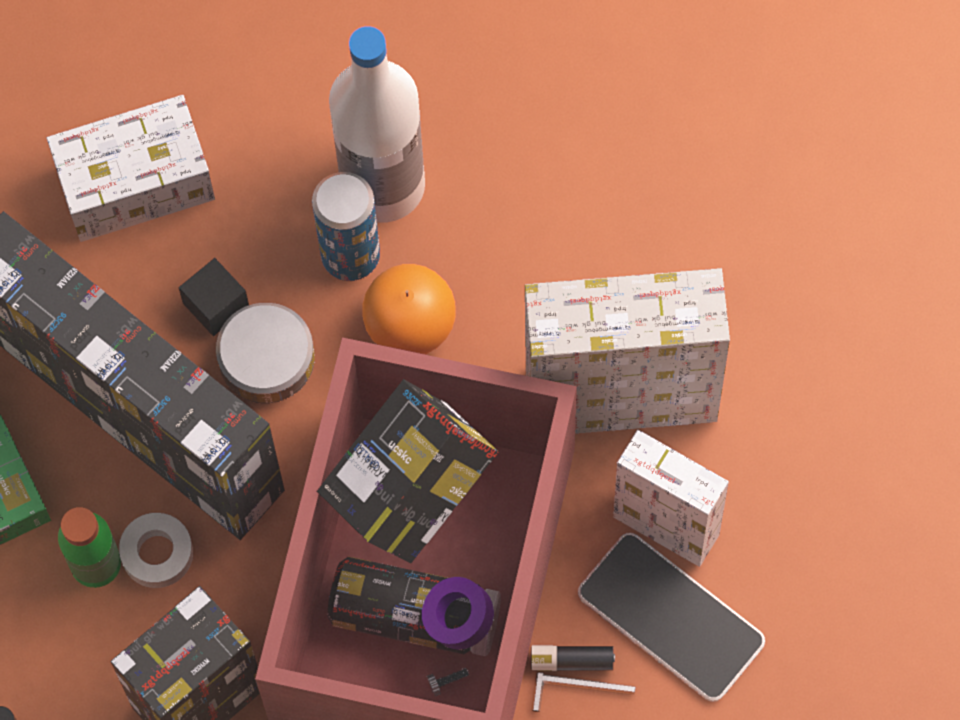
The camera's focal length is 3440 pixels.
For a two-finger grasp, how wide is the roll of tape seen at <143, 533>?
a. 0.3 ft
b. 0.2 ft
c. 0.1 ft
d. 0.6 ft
b
